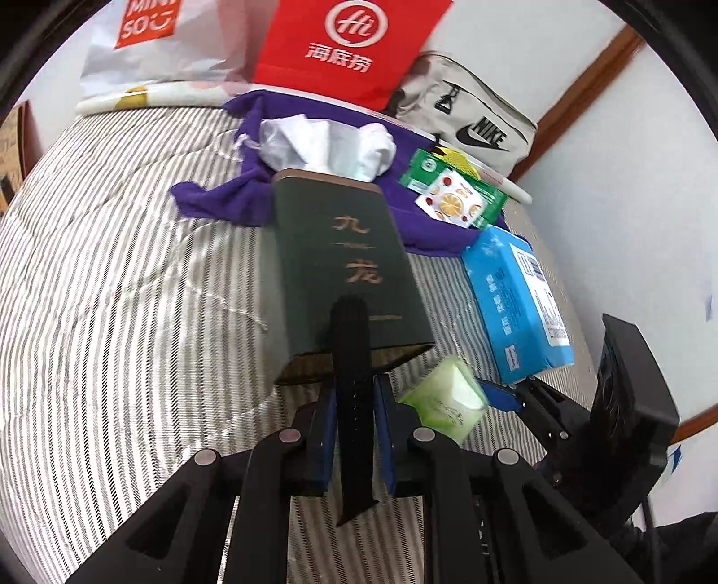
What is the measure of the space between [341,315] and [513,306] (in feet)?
0.63

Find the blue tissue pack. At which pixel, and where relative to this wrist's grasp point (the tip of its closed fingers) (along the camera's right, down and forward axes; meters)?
(516,301), offset (0.150, -0.045, 0.094)

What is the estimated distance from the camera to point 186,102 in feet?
0.72

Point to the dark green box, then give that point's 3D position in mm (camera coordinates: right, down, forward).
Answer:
[345,265], at (-4, -23, 135)

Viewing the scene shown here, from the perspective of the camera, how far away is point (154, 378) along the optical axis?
0.12 metres

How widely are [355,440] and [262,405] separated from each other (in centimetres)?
6.5

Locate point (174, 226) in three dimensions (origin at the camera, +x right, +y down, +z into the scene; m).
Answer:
(-0.136, -0.065, 0.170)

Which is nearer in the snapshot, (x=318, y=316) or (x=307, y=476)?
(x=307, y=476)

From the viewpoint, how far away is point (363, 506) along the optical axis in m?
0.11

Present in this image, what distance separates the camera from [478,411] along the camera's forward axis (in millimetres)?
179

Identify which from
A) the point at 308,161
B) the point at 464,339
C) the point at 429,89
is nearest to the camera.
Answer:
the point at 308,161

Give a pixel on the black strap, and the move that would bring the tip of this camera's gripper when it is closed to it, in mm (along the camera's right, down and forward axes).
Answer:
[352, 359], offset (-1, -16, -20)

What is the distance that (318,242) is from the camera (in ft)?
0.44

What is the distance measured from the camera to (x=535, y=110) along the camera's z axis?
1.564 ft

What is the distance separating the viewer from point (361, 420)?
112 millimetres

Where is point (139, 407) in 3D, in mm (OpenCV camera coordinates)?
(-121, 54, 113)

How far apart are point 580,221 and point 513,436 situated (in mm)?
624

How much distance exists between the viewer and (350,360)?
0.362 feet

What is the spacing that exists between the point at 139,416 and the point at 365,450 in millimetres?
125

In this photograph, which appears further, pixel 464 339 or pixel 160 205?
pixel 464 339
